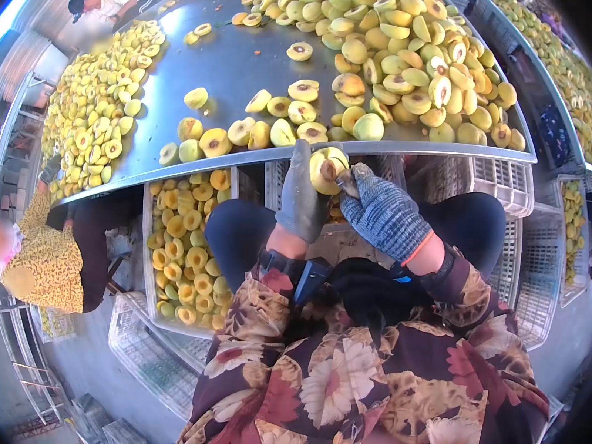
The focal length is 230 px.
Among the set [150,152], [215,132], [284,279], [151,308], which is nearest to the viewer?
[284,279]

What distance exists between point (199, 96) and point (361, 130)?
0.382m

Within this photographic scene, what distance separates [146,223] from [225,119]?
44.4cm

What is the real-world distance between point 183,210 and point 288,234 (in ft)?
1.459

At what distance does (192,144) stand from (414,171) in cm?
66.6

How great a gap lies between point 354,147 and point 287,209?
0.183 metres

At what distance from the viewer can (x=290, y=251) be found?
305 mm

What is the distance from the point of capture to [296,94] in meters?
0.421

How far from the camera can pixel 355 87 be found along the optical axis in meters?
0.389

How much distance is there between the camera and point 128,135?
536mm

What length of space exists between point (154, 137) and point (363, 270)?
63.0 cm

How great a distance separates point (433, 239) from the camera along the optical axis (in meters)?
0.242

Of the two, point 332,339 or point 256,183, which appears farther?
point 256,183

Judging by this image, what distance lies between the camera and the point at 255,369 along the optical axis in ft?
0.723

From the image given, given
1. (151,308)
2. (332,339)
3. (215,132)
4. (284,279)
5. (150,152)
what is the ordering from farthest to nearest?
(151,308) → (150,152) → (215,132) → (284,279) → (332,339)

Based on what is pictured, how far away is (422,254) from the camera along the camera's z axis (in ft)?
0.779

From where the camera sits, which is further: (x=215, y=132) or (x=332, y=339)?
(x=215, y=132)

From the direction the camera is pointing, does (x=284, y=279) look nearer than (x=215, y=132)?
Yes

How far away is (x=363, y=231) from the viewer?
26.8cm

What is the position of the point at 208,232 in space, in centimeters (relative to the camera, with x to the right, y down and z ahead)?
(-16.4, 2.0, 40.5)

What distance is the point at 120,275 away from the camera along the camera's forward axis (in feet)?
3.117

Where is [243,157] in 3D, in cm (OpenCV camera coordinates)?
(-9.8, -12.3, 41.0)

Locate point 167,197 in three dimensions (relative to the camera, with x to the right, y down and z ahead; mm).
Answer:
(-393, -77, 617)
